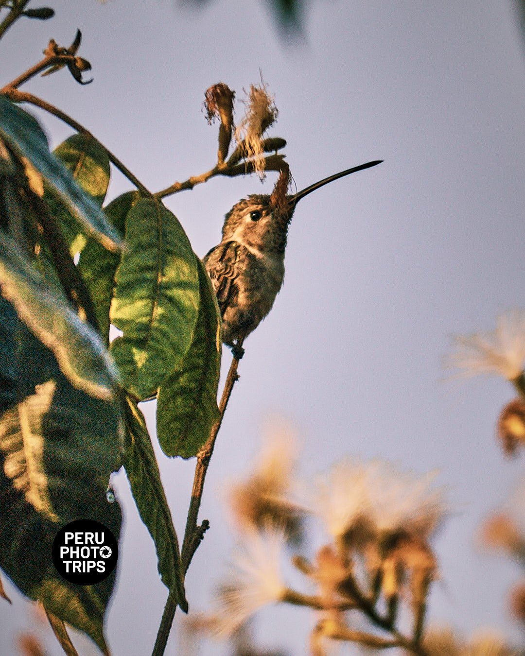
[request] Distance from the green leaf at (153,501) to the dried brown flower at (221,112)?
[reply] 13.1 centimeters
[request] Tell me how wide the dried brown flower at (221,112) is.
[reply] 0.9 centimeters
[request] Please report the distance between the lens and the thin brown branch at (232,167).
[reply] 32.2 centimeters
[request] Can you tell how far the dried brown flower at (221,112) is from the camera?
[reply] 33.3 centimeters
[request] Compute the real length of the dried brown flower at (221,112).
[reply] 2.6 centimeters
